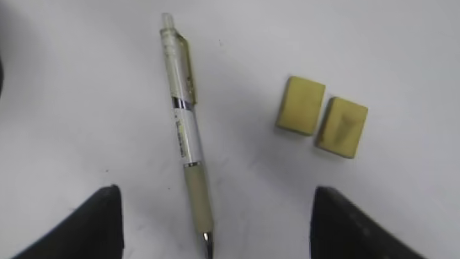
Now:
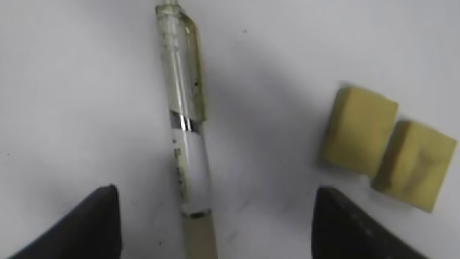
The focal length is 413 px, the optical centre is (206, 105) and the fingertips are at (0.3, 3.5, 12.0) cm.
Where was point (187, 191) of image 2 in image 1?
[185, 149]
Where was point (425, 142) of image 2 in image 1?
[345, 110]
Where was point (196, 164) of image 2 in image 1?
[191, 131]
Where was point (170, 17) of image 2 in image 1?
[169, 36]
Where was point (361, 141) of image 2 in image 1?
[301, 112]
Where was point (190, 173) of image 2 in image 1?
[187, 137]
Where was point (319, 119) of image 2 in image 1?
[275, 99]
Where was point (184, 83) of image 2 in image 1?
[181, 79]
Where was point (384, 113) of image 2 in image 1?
[316, 92]
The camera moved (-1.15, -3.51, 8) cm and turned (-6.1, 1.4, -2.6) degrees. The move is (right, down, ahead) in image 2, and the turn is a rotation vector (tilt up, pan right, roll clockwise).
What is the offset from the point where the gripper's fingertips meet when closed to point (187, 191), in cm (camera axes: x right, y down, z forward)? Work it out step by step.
Same point in image 1: (185, 149)
Lens distortion: small
With the camera's turn undone = (185, 149) rotated by (6.1, -1.4, 2.6) degrees = (174, 104)
Disparity in y = 104 - 191 = -87 px
Pixels from centre = 104 - 105 = -1 px
Depth = (focal length · move down - pixels from centre · move ahead) / disparity = (413 · (-3.51) - (-1) · 8) / (-87) = (-1449.63 - (-8)) / (-87) = -1441.63 / (-87) = 16.6 cm
Right of the camera = (x - centre x) · depth / focal length = (187 - 206) · 16.6 / 413 = -0.8 cm
Down from the camera = (y - centre y) · depth / focal length = (191 - 105) · 16.6 / 413 = 3.5 cm
From the fingertips = (right, down, depth) - fingertips = (-0.8, 3.5, 16.6) - (0.3, 3.5, 12.0) = (-1.1, 0.0, 4.6) cm
Between the fingers? no
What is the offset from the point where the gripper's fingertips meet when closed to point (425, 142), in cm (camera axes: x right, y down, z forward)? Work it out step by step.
Same point in image 1: (345, 110)
Lens distortion: small
With the camera's turn undone = (345, 110) rotated by (6.1, -1.4, 2.6) degrees = (335, 72)
Disparity in x = 335 - 425 = -90 px
Pixels from centre = 335 - 206 = 129 px
Depth = (focal length · move right - pixels from centre · move ahead) / disparity = (413 · (-1.15) - 129 · 8) / (-90) = (-474.95 - 1032) / (-90) = -1506.95 / (-90) = 16.7 cm
Right of the camera ≈ 8.7 cm
Down from the camera ≈ 1.5 cm
From the fingertips = (right, down, depth) - fingertips = (8.7, 1.5, 16.7) - (0.3, 3.5, 12.0) = (8.4, -2.0, 4.7) cm
Between the fingers? no
